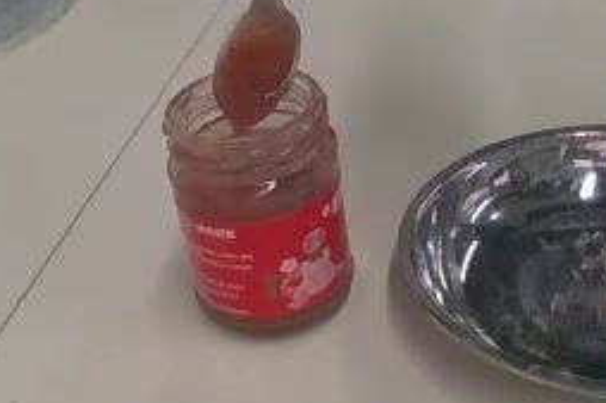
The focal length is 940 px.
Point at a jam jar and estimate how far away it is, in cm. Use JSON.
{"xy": [256, 189], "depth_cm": 28.9}
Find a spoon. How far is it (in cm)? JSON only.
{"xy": [256, 63], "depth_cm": 28.5}
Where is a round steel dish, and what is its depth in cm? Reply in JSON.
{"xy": [506, 244], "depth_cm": 32.9}
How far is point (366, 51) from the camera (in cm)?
49.5
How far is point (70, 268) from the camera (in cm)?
37.8
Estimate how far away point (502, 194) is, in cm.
34.0
